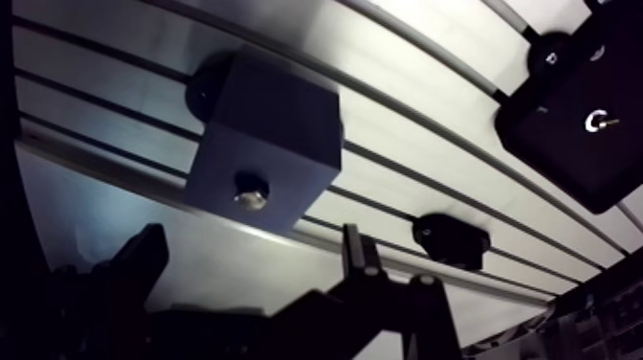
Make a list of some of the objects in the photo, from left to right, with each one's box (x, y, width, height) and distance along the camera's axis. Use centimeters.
1. black box: [185, 53, 158, 181]; 19.3 cm
2. black plastic part: [185, 54, 48, 69]; 22.8 cm
3. black plastic part: [412, 214, 79, 57]; 34.1 cm
4. black box: [496, 0, 147, 214]; 23.9 cm
5. black plastic part: [527, 32, 44, 44]; 19.1 cm

